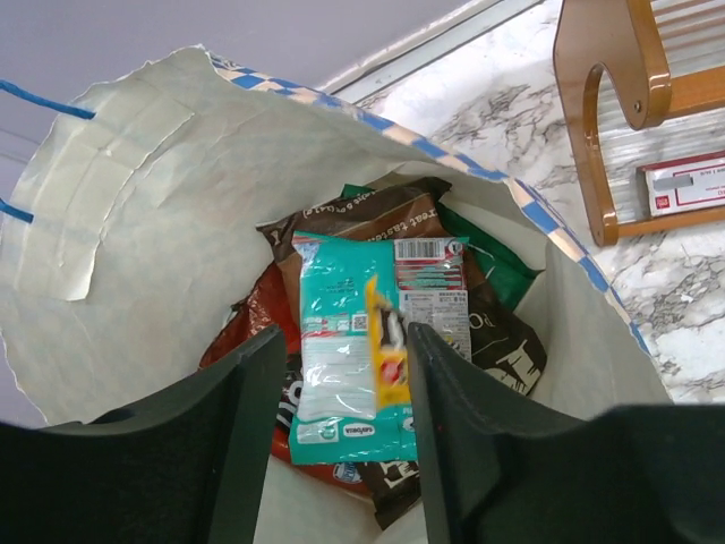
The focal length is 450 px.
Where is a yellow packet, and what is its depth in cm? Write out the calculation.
Pixel: (385, 353)
Edges: (384, 298), (392, 405)
Size in pixels = √((392 - 384)² + (405 - 298)²) = 107 px
True size ≈ 7.3 cm
Distance from the camera = focal length × true size / size in pixels = 450 × 7.3 / 107 = 30.7 cm
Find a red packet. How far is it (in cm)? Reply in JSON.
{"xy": [244, 329], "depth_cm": 35.3}
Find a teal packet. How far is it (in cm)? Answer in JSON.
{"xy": [334, 375], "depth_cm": 30.2}
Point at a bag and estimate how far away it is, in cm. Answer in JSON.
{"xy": [114, 227], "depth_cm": 28.0}
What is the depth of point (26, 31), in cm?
31.9
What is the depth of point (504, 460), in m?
0.049
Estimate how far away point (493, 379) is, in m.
0.096
